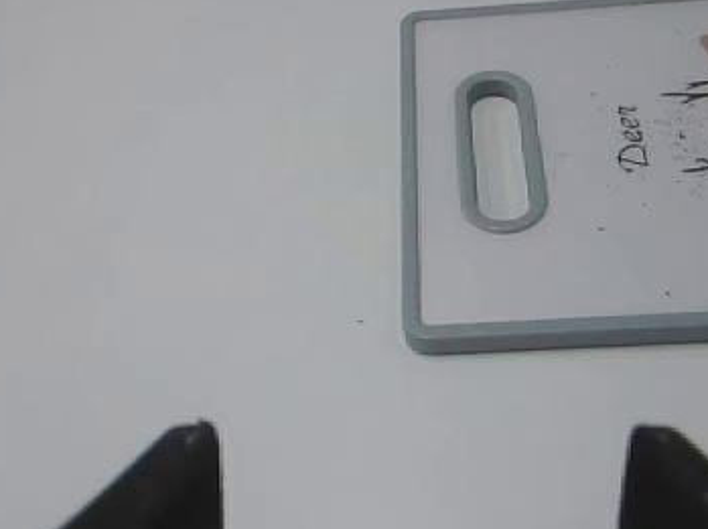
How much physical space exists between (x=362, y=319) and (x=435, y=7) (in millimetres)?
223

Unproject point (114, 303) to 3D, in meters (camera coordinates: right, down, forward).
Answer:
(-0.107, 0.017, 0.455)

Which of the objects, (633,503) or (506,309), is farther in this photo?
(506,309)

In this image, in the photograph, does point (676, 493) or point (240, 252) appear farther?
point (240, 252)

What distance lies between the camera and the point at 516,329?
40.9 cm

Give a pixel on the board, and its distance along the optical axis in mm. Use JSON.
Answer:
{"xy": [601, 268], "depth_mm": 426}

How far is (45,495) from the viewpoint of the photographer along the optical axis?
39.7 cm

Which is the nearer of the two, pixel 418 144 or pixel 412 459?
pixel 412 459

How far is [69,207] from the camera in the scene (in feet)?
1.63

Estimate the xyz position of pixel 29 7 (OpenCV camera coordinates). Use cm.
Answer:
(-19.6, -15.7, 61.4)

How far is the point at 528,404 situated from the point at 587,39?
22.6 cm

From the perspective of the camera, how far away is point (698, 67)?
502 millimetres

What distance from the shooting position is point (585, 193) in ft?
1.50

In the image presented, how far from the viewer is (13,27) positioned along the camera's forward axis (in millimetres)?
601

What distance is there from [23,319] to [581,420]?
0.816 feet

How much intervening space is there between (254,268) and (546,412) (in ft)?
0.49

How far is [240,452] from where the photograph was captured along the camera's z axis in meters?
0.40

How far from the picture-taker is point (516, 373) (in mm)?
407
